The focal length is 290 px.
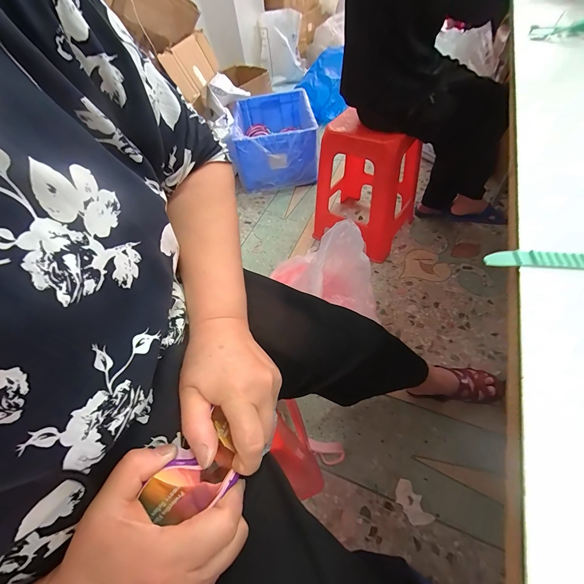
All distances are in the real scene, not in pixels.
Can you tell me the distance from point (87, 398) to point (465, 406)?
3.130ft

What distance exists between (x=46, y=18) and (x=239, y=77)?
2.30m

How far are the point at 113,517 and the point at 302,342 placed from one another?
12.71 inches

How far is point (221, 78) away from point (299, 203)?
79.1 cm

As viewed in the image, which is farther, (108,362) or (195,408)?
(195,408)

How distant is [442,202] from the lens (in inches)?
57.15

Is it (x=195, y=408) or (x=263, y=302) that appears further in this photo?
(x=263, y=302)

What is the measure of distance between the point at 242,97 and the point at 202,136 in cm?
159.1

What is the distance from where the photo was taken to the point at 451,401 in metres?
0.85

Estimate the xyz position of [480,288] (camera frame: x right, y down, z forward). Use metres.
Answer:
(0.714, -0.014, 1.086)

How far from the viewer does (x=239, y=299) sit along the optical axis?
283 millimetres

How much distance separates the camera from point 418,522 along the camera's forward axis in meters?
0.69

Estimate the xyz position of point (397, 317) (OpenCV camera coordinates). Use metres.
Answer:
(0.387, 0.094, 1.056)

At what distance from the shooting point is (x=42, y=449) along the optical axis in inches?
6.31

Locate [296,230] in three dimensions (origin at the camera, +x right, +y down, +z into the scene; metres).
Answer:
(0.023, -0.296, 1.375)

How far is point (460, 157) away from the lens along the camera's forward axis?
116.2cm

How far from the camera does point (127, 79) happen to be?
0.654 feet

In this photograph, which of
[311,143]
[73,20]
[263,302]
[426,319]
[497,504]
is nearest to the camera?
[73,20]

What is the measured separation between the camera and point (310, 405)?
0.87 metres

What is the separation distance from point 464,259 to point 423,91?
64.2 centimetres

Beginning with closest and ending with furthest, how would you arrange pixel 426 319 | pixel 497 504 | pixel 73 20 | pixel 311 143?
pixel 73 20
pixel 497 504
pixel 426 319
pixel 311 143

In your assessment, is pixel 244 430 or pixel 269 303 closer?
pixel 244 430

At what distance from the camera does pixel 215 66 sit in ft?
4.66
